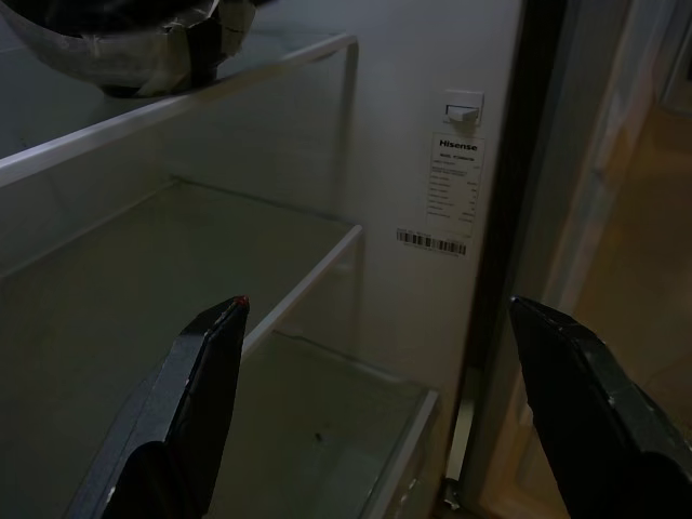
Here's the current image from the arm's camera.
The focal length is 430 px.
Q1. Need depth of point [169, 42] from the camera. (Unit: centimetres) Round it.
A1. It's 17 centimetres away.

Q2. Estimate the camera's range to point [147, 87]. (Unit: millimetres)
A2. 187 millimetres from the camera.

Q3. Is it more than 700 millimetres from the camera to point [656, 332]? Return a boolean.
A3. False

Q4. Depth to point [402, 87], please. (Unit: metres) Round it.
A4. Roughly 0.33 metres.

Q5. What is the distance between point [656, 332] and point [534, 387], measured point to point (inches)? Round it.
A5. They're about 12 inches apart.

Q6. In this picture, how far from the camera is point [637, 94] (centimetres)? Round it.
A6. That's 25 centimetres.

